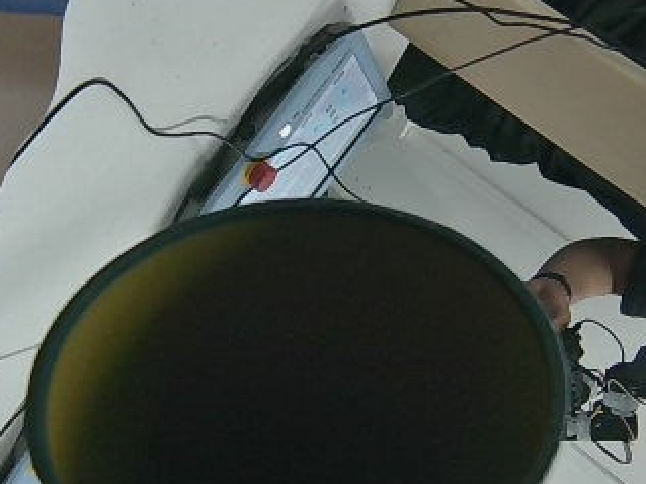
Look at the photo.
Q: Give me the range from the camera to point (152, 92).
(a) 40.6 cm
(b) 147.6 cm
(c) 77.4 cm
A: c
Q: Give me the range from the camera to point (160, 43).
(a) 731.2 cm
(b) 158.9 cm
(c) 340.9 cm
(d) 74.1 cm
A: d
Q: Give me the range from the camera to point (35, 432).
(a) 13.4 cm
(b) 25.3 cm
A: a
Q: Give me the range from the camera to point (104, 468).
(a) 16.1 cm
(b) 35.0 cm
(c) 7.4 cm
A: a
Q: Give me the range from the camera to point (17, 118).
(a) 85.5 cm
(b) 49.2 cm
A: b
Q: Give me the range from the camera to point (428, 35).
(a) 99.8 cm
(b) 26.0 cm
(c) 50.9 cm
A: a
